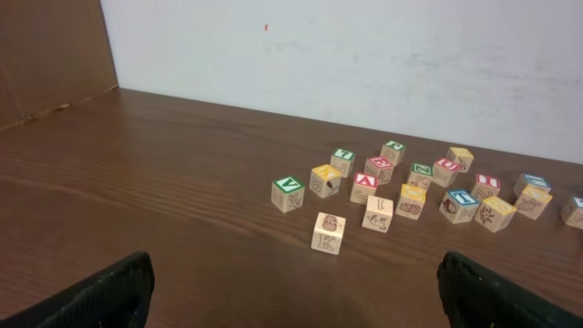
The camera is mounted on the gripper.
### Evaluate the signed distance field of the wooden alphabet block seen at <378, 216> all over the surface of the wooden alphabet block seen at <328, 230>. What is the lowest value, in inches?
1.5 inches

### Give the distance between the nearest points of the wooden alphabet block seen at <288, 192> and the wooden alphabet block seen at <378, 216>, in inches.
3.0 inches

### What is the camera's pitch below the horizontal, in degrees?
32 degrees

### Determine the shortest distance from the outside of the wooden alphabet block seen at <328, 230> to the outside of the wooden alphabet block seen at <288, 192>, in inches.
1.9 inches

